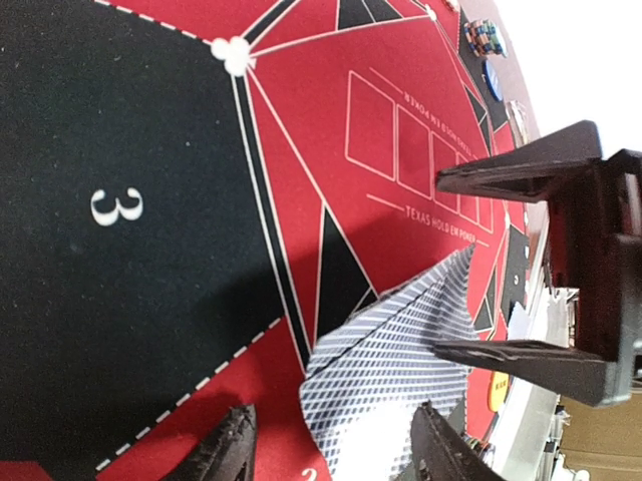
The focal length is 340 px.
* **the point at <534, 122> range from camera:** 52 cm
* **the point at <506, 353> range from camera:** 12 cm
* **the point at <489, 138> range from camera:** 28 cm
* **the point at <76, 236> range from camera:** 7 cm
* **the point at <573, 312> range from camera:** 87 cm
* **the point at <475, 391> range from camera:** 23 cm
